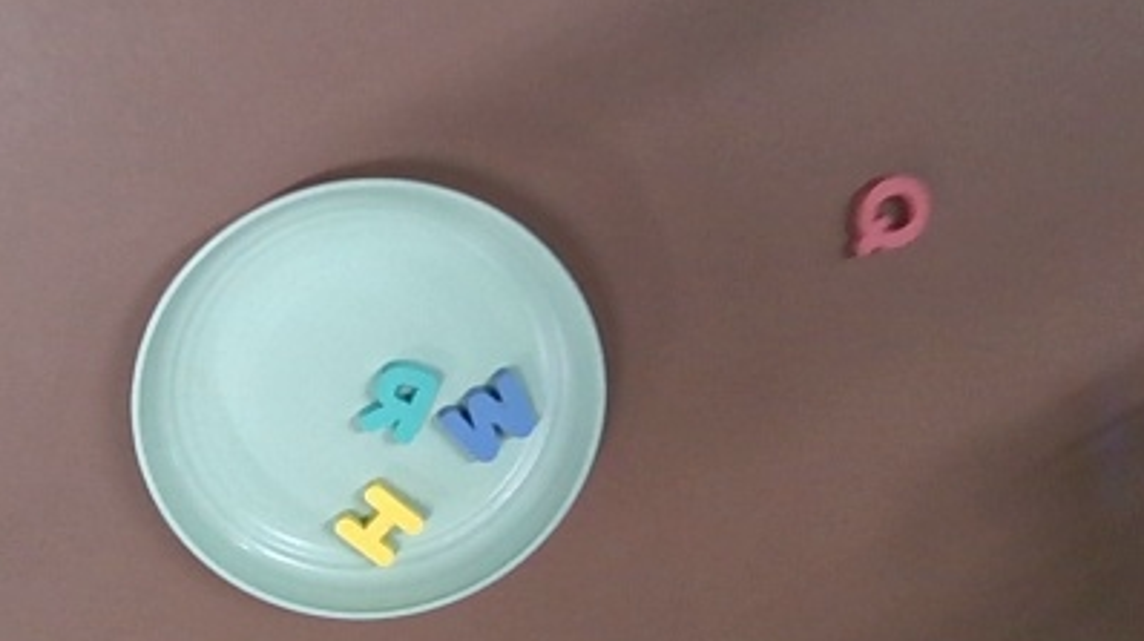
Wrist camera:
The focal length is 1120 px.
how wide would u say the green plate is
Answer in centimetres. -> About 19.9 cm, judging by the image.
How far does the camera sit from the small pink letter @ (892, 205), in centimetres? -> 50.0 cm, roughly.
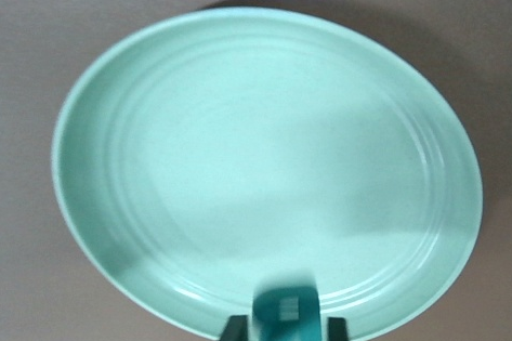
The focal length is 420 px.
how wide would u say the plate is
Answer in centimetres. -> About 18.7 cm, judging by the image.
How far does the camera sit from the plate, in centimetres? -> 20.3 cm, roughly.
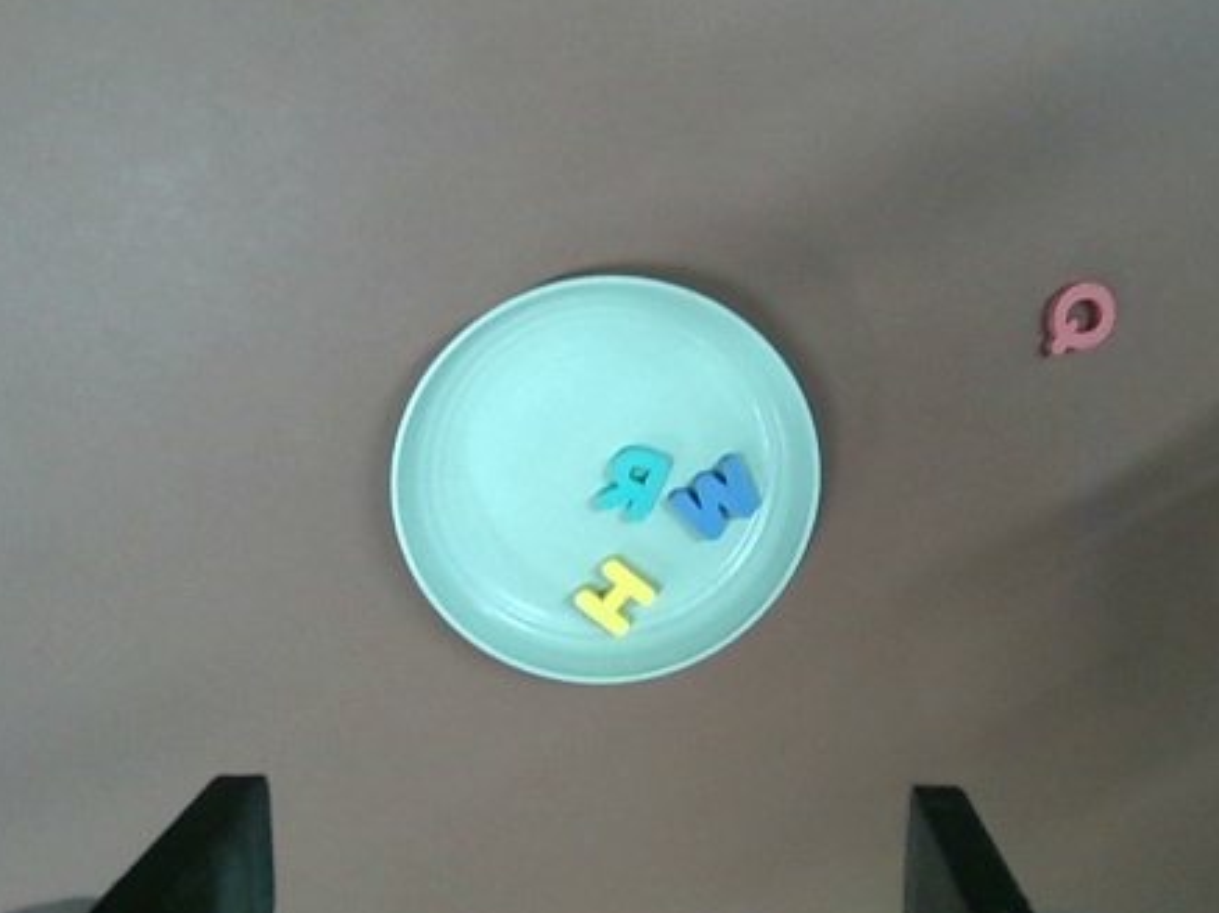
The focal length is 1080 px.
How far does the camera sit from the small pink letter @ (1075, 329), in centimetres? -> 53.0 cm, roughly.
